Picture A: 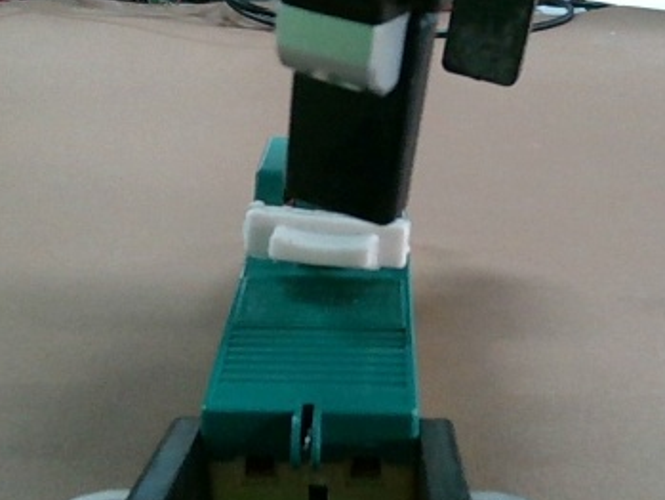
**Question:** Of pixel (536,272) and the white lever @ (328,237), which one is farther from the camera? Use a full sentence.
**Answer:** When the white lever @ (328,237) and pixel (536,272) are compared by camera distance, the farther is pixel (536,272).

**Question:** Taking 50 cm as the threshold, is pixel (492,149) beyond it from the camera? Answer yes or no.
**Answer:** no

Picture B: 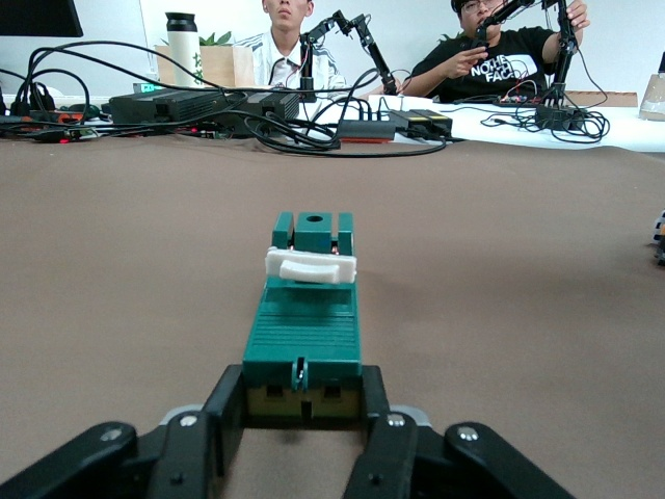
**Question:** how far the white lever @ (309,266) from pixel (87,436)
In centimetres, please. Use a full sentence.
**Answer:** A straight line from the white lever @ (309,266) to pixel (87,436) would be 9.3 cm long.

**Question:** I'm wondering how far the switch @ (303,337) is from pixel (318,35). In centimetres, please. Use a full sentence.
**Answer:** The real-world distance between pixel (318,35) and the switch @ (303,337) is approximately 122.2 cm.

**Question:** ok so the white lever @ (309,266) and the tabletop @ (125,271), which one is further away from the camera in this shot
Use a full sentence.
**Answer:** Out of the white lever @ (309,266) and the tabletop @ (125,271), the one further from the camera is the tabletop.

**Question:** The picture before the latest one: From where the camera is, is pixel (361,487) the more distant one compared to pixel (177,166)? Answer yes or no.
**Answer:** no

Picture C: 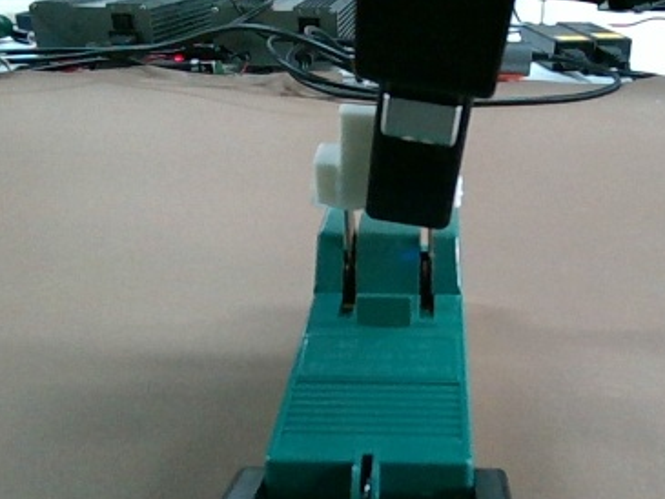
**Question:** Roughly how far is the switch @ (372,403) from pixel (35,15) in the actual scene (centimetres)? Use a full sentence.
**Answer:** The direct distance between the switch @ (372,403) and pixel (35,15) works out to 71.2 cm.

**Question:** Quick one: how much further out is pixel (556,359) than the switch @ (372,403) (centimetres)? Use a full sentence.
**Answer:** Relative to the camera, pixel (556,359) is deeper than the switch @ (372,403) by 6.3 cm.

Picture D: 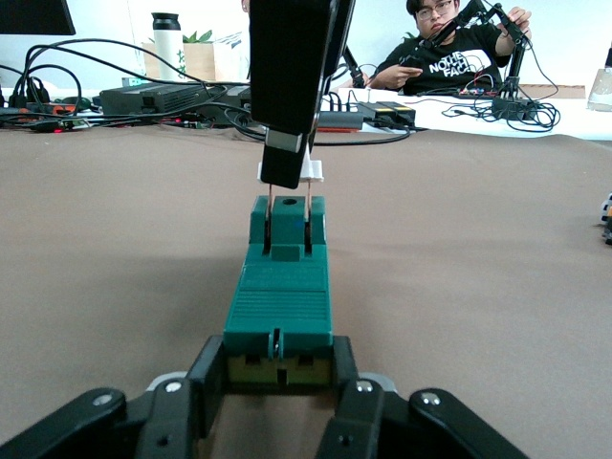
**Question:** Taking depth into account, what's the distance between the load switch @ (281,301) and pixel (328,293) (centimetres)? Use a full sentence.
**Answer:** The real-world distance between the load switch @ (281,301) and pixel (328,293) is approximately 2.1 cm.

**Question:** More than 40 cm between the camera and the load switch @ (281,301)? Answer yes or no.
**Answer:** no

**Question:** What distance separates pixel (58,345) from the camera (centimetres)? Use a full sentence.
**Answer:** The depth of pixel (58,345) is 17.4 cm.

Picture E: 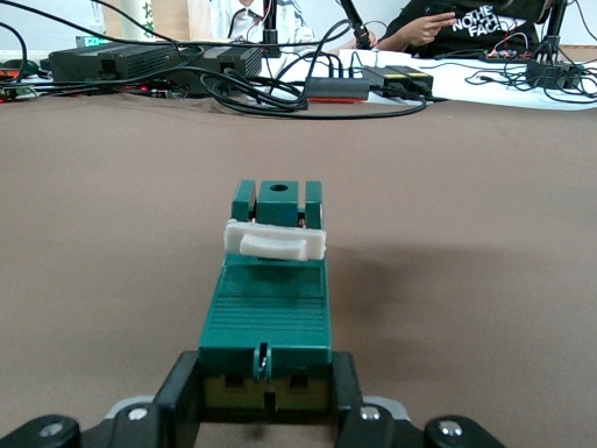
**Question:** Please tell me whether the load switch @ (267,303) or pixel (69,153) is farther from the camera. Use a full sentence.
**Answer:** From the camera's viewpoint, the farther of the load switch @ (267,303) and pixel (69,153) is pixel (69,153).

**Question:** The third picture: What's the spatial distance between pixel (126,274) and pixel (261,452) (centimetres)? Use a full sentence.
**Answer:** The Euclidean distance from pixel (126,274) to pixel (261,452) measures 12.8 cm.

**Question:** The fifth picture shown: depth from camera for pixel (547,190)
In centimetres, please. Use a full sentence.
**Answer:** Measured from the camera, pixel (547,190) is 34.4 cm away.

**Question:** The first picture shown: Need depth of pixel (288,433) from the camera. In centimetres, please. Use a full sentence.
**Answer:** Pixel (288,433) sits 14.6 cm from the camera.

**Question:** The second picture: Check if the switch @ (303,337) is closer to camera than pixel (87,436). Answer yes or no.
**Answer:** no

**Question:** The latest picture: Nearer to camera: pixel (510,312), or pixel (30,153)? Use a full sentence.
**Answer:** Looking at pixel (510,312) and pixel (30,153), what sits nearer the lens is pixel (510,312).

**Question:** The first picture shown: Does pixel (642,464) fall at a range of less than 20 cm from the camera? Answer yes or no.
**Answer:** yes

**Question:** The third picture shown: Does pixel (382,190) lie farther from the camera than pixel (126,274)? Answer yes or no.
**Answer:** no

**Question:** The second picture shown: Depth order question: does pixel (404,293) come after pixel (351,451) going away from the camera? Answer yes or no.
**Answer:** yes

